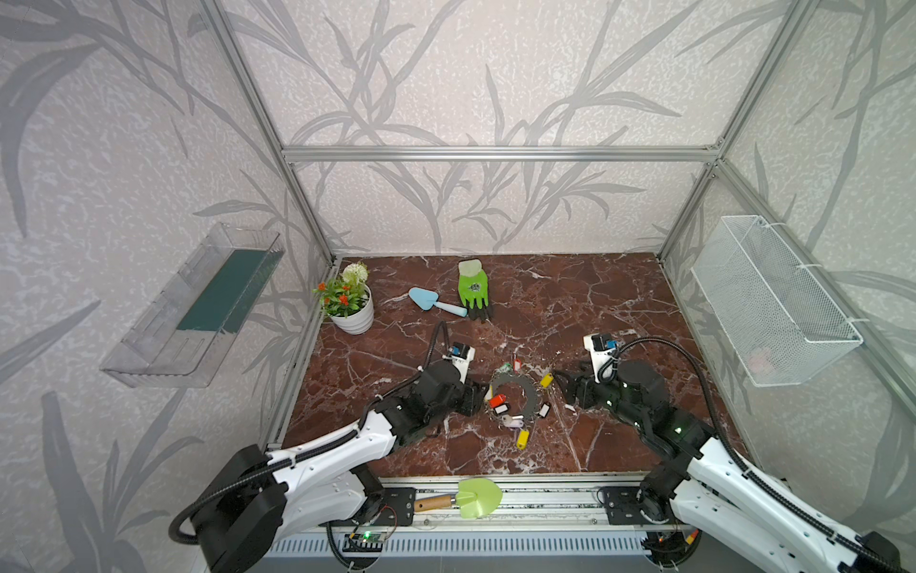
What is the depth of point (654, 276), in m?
1.179
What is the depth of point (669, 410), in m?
0.602
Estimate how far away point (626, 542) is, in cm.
71.4
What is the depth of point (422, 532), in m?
0.730
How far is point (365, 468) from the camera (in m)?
0.689
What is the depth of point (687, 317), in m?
1.127
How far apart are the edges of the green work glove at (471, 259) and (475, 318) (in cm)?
22.6
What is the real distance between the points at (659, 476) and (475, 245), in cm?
84.5
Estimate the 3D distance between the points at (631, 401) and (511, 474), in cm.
35.9
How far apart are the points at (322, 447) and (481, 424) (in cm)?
45.5
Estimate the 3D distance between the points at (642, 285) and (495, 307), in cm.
49.7
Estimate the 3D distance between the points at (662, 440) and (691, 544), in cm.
33.3
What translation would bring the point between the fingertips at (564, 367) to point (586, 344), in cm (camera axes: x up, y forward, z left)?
6.5, -8.0, -2.5
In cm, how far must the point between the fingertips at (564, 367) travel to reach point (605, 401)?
13.1
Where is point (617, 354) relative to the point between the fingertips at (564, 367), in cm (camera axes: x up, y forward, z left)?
5.1, -11.9, -7.1
